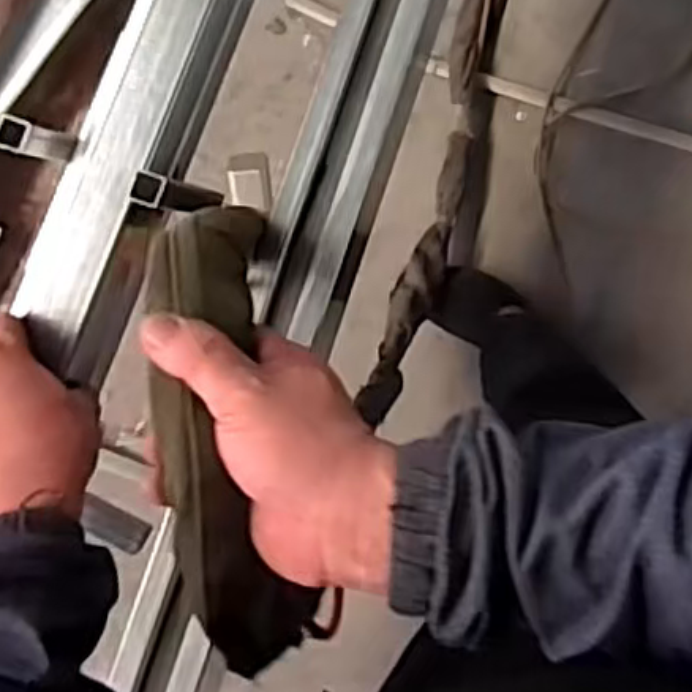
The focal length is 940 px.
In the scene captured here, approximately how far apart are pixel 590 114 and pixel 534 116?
8.5 centimetres

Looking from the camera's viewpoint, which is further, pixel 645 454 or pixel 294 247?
pixel 294 247

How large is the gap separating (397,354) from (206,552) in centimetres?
85.1

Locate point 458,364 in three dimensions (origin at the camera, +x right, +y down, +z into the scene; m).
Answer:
(0.168, 0.025, 1.394)

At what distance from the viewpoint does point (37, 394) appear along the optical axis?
1.825 feet

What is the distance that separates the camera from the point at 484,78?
4.482 ft

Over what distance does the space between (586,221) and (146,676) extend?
922 mm

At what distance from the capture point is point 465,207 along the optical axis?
1381mm

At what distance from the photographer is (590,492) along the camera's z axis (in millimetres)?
400

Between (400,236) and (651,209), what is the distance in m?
0.382

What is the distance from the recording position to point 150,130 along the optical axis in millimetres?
599

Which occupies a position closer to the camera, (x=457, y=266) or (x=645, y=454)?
(x=645, y=454)

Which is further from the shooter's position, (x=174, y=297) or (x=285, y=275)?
(x=285, y=275)

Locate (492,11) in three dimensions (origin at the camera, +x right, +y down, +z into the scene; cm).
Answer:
(21.7, -50.2, 134.5)

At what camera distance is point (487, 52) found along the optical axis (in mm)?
1362

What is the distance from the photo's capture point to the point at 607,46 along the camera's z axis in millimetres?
1342

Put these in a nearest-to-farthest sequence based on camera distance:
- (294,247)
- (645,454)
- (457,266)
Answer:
1. (645,454)
2. (294,247)
3. (457,266)

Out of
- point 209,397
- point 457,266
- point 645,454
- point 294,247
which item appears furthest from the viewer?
point 457,266

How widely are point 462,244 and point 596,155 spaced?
0.245 meters

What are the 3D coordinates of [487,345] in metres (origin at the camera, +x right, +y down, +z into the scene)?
(0.193, -0.002, 1.279)

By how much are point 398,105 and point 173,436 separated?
32.1 centimetres

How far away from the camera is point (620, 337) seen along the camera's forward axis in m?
1.379

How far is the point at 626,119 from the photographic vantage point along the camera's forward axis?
1343 mm
